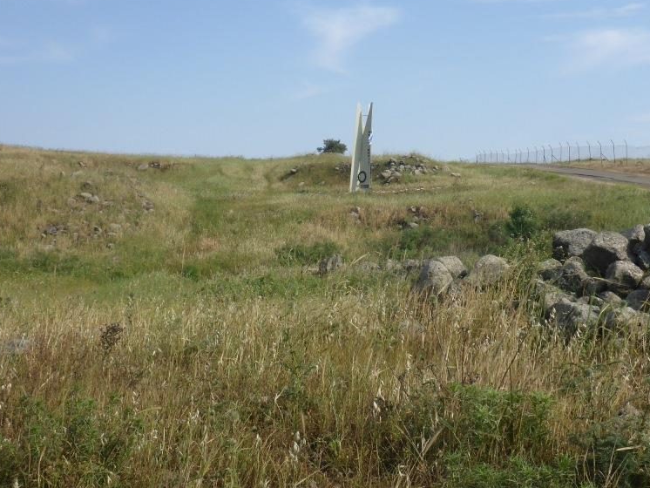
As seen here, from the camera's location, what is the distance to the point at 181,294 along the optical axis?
11.0 m

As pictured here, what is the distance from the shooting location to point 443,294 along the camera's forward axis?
7.23 m

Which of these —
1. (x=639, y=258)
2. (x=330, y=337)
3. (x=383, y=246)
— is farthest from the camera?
(x=383, y=246)

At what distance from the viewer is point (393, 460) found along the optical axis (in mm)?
3701

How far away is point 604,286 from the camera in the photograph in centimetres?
771

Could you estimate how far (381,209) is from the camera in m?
24.2

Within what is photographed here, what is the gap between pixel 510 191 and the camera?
2586 cm

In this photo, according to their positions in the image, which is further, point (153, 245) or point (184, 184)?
point (184, 184)

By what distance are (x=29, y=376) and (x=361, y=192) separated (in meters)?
27.4

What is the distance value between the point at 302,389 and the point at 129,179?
1001 inches

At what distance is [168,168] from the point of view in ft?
139

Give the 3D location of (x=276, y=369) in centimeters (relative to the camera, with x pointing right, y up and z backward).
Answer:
(-31, -80, -467)

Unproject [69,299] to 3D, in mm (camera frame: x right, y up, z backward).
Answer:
(-3823, -827, -11056)

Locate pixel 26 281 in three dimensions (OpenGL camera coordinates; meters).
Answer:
(-6.57, -0.81, -16.30)

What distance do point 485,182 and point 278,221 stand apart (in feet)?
43.0

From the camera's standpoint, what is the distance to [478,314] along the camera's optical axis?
19.6 feet

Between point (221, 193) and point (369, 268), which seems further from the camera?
point (221, 193)

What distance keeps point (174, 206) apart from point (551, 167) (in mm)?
27841

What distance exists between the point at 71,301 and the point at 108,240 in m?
11.0

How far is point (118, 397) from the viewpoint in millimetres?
3976

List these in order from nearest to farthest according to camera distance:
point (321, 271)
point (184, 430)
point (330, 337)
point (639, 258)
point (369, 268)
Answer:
point (184, 430)
point (330, 337)
point (639, 258)
point (369, 268)
point (321, 271)

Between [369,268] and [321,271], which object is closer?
[369,268]

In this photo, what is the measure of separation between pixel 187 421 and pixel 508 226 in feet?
49.3
